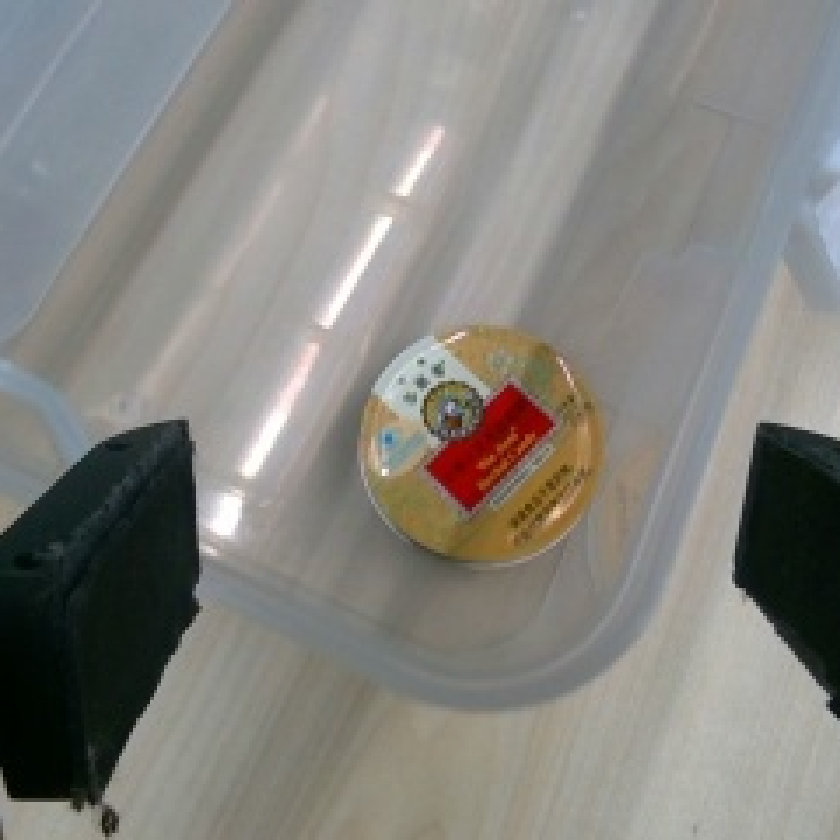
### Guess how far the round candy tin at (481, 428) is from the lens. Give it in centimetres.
The depth is 21.8 centimetres.

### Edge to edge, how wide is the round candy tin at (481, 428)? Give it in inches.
2.7 inches, roughly.

